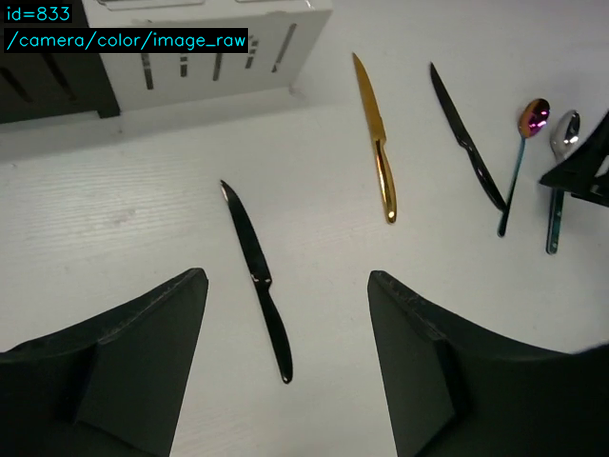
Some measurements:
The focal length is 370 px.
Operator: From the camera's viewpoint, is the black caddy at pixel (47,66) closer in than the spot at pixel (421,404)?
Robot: no
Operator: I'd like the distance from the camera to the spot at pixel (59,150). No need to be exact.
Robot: 35 centimeters
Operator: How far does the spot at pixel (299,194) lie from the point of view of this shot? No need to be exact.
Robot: 41 centimeters
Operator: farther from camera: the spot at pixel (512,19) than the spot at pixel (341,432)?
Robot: yes
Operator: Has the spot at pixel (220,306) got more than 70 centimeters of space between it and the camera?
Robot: no
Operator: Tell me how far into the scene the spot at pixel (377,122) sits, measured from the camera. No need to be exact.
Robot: 45 centimeters
